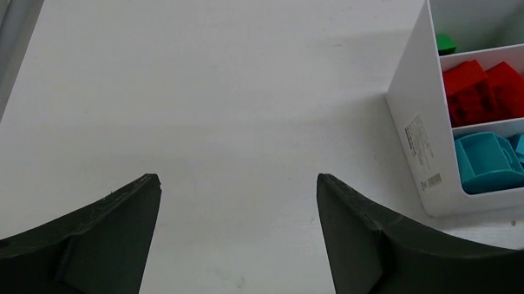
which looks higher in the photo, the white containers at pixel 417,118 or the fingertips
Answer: In the photo, the white containers at pixel 417,118 appears higher than the fingertips.
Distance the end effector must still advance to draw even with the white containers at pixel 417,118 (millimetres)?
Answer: 123mm more.
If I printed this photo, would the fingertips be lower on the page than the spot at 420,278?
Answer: No.
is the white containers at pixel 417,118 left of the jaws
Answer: no
